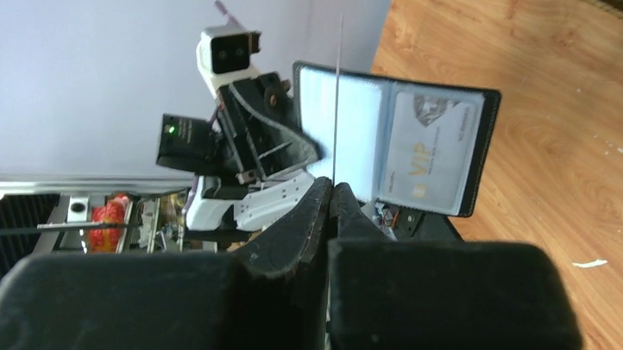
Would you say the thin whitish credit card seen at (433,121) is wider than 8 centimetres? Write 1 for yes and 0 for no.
0

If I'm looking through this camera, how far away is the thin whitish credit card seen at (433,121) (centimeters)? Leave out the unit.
25.7

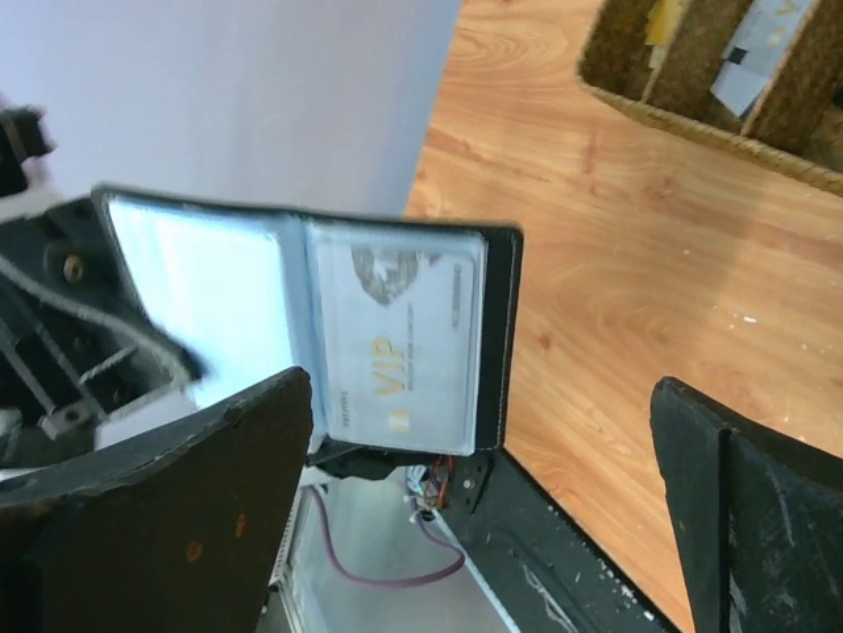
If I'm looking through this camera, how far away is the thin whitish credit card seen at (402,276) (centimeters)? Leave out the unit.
19.6

